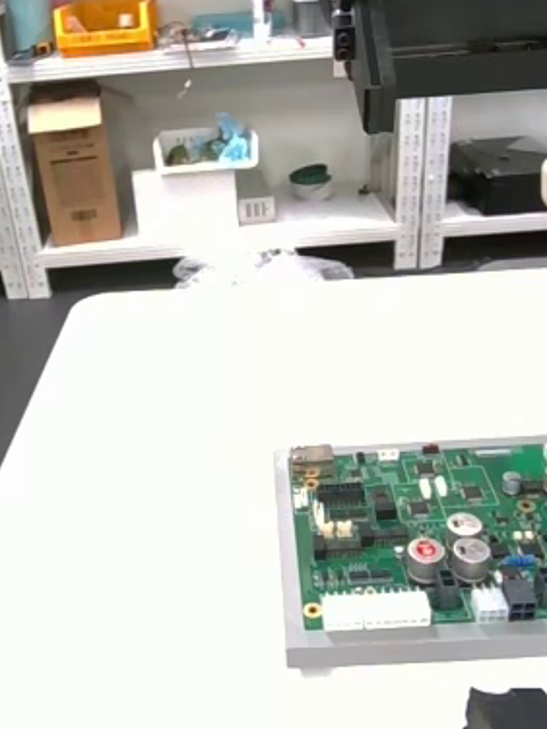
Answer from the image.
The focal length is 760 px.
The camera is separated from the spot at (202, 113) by nine feet.
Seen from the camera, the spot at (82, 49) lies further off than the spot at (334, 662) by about six feet.
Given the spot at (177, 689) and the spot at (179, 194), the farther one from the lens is the spot at (179, 194).
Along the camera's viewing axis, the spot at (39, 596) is two feet out.
